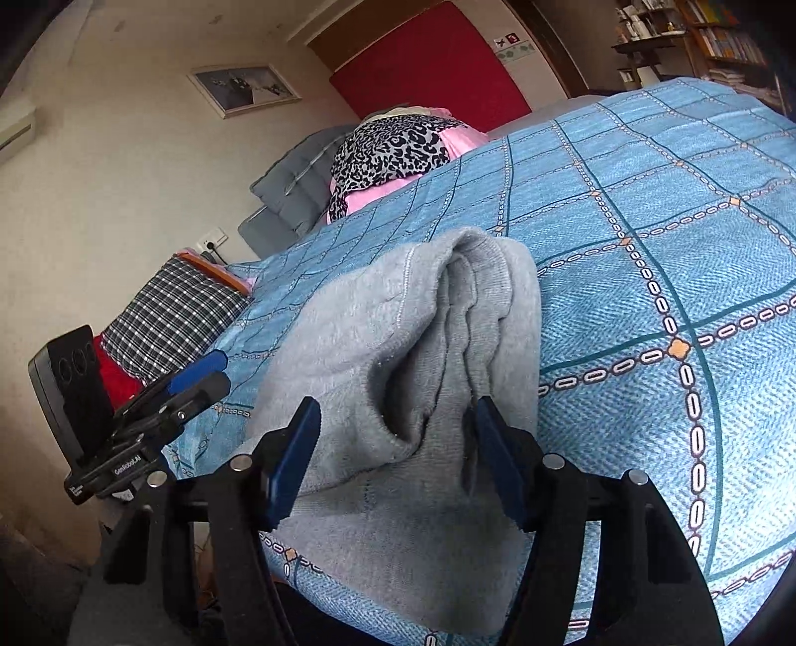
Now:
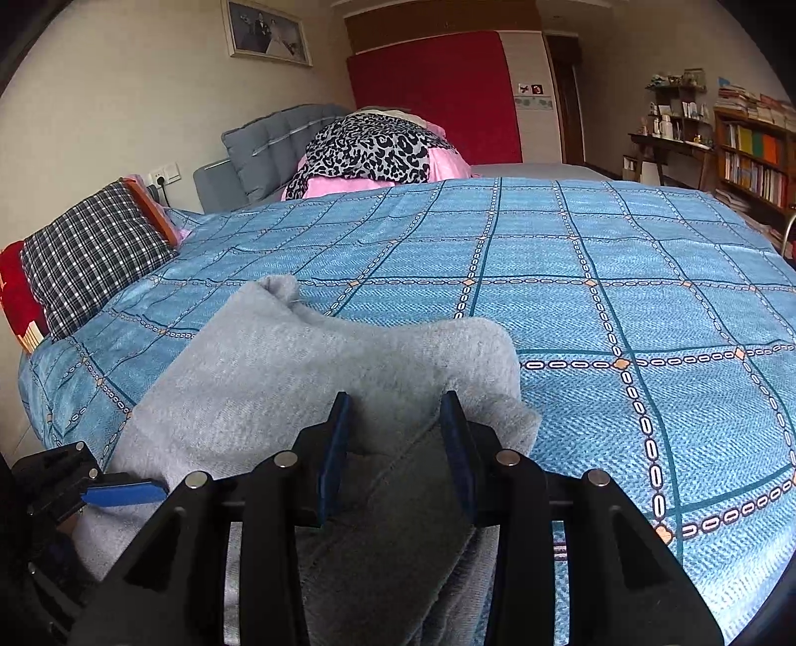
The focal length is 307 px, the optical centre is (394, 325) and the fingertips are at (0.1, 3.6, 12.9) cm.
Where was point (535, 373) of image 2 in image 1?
[557, 269]
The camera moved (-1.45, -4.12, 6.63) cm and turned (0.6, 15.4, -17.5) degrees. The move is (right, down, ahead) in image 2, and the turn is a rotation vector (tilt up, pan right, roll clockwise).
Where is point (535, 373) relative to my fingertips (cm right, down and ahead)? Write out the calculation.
Same point in image 1: (557, 269)
Lens distortion: too large to triangulate
Depth by eye ≈ 17.9 cm
Right of the camera ≈ 9.0 cm
Down from the camera ≈ 3.1 cm
Offset = (right, down, depth) - fingertips = (9.0, 3.1, 17.9) - (0.1, 3.6, 12.9) = (8.9, -0.5, 5.0) cm
Between the fingers? no
